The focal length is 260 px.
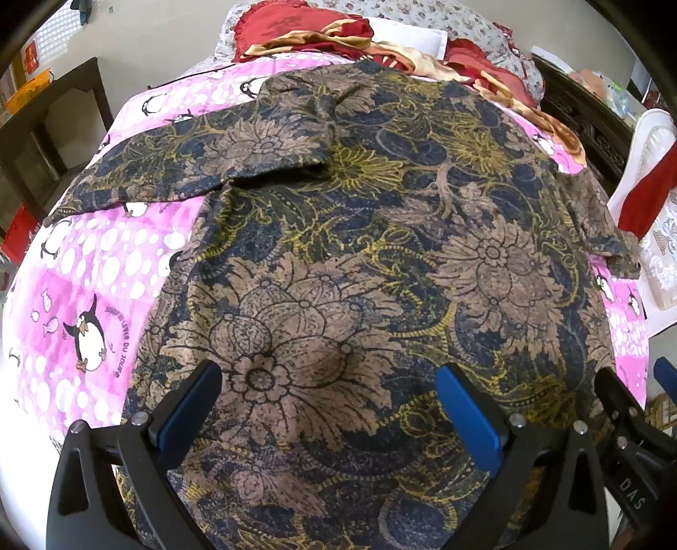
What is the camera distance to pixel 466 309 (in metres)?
0.159

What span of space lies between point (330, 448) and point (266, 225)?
0.152 m

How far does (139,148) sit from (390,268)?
0.289 metres

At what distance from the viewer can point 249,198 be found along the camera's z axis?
0.642 ft

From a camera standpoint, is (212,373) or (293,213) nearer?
(212,373)

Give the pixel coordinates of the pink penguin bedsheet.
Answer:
(85, 296)

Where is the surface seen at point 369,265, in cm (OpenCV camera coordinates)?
(2.8, -1.6, 17.2)

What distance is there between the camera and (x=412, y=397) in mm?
132

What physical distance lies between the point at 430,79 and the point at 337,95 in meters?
0.226

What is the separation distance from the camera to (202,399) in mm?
85

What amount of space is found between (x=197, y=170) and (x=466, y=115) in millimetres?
327

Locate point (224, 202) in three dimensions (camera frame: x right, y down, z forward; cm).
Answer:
(-7.7, -6.4, 17.5)

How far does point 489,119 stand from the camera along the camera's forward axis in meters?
0.245

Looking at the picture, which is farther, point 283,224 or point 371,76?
point 371,76

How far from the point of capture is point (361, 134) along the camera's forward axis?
24.0 centimetres

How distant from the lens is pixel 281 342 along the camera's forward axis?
14.5 centimetres

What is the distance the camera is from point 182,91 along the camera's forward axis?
0.861 feet

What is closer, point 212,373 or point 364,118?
point 212,373
